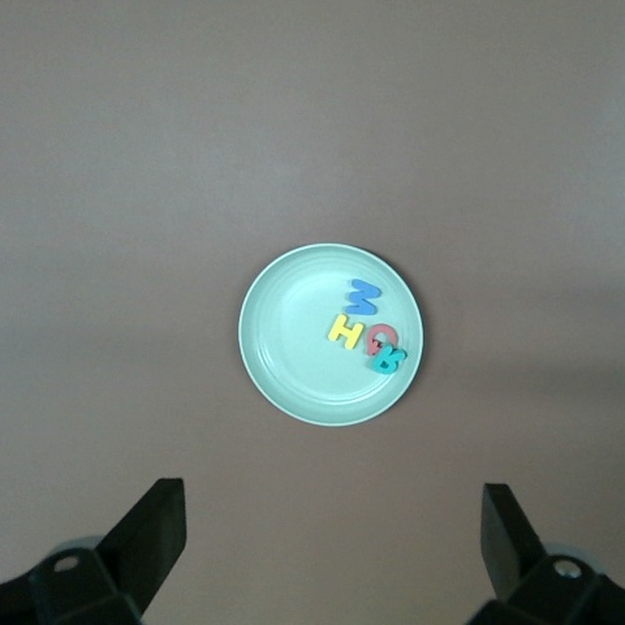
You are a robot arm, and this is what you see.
- Please give the three-axis offset from the jaws to the mint green plate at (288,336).
a: left: 7.7 centimeters, up: 0.6 centimeters, forward: 40.4 centimeters b: right: 7.7 centimeters, up: 0.6 centimeters, forward: 40.4 centimeters
- a
